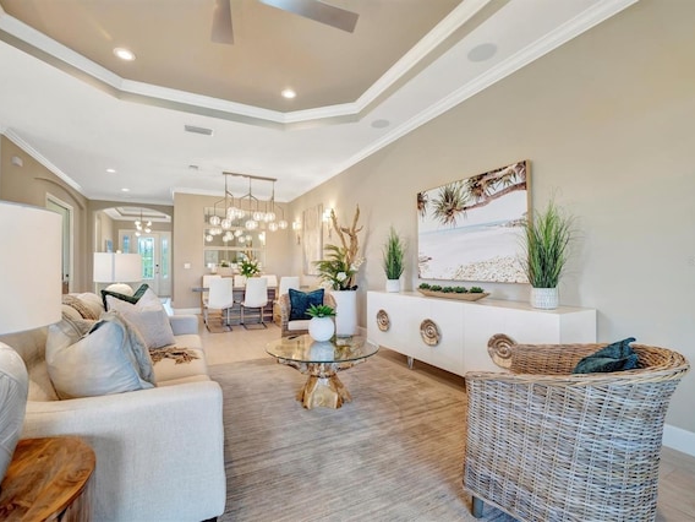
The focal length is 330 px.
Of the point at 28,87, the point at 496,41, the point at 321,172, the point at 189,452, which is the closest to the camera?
the point at 189,452

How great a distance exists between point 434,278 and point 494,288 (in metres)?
0.74

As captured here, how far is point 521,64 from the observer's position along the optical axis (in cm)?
292

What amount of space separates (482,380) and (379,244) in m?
3.50

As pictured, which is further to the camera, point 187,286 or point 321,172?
point 187,286

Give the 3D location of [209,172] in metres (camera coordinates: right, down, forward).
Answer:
(-2.65, -1.70, 6.22)

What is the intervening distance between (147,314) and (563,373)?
294 centimetres

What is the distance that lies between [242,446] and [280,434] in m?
0.27

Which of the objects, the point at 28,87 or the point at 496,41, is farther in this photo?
the point at 28,87

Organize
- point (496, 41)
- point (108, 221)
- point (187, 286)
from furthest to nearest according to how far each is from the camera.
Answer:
point (108, 221) → point (187, 286) → point (496, 41)

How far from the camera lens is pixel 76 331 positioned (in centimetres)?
155

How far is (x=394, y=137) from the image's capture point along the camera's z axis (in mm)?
4556

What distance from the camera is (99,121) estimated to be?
394cm

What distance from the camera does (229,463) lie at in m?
1.93

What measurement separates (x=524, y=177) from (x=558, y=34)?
42.7 inches

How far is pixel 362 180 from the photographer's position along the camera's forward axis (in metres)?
5.35

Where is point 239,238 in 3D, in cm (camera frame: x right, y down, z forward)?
(-271, -56, 810)

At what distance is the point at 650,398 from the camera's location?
1.20 m

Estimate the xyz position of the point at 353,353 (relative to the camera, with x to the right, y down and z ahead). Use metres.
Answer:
(0.04, 0.73, 2.60)

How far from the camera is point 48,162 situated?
5427mm

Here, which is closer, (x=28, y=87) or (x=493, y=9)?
(x=493, y=9)

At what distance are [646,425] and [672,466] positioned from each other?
1.25 m

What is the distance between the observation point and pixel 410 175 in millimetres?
4294
